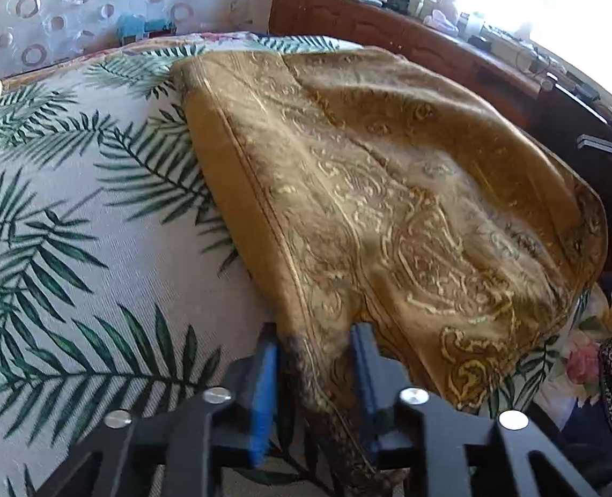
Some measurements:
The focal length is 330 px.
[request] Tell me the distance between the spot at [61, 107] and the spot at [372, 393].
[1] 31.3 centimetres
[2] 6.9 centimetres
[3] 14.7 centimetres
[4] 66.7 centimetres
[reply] [1] 31.3 centimetres
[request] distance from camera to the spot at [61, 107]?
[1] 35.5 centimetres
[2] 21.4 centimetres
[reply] [2] 21.4 centimetres
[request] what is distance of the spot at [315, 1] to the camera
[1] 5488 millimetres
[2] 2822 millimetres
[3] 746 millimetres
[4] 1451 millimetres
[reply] [4] 1451 millimetres
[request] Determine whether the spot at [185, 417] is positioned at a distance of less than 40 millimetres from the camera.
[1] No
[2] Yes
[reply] [1] No
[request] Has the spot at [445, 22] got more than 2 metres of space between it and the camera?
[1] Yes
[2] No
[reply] [2] No
